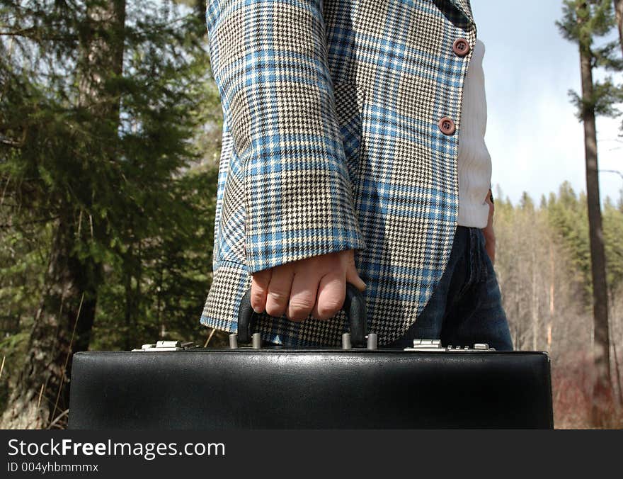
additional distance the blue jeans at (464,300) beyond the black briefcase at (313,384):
25.0 cm.
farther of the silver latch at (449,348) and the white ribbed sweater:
The white ribbed sweater.
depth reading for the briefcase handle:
81.1 cm.
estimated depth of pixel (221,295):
87.3 cm.
